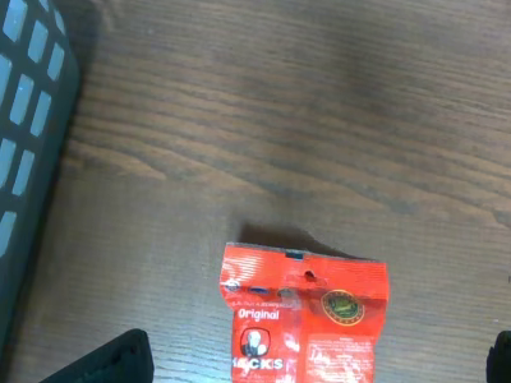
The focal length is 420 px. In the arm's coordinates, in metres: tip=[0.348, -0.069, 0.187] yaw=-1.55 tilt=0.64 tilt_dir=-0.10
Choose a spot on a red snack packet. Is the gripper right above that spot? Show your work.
Red snack packet: at (307, 300)
Going straight down, the gripper lands at: (289, 309)
Offset right in the picture ≈ 0.011 m
Offset up in the picture ≈ 0.005 m
Picture right, in the arm's axes = (cos(yaw), sin(yaw)) = (cos(-1.55), sin(-1.55)) = (0.021, -1.000)
Picture up, in the arm's axes = (-sin(yaw), cos(yaw)) = (1.000, 0.021)
Move = offset right × picture right + offset up × picture up = 0.011 × (0.021, -1.000) + 0.005 × (1.000, 0.021) = (0.005, -0.011) m
Target = tip + move = (0.348, -0.069) + (0.005, -0.011) = (0.353, -0.080) m
Length of the move = √(0.005² + (-0.011)²) = 0.012 m
Lined up (within 0.02 m)? 0.012 < 0.02, so yes
